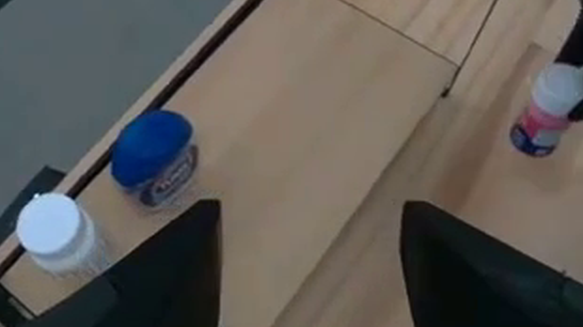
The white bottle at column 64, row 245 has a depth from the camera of 405 mm.
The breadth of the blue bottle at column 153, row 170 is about 68 mm.
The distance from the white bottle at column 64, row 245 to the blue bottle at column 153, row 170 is 82 mm.
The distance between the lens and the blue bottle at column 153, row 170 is 448 mm.
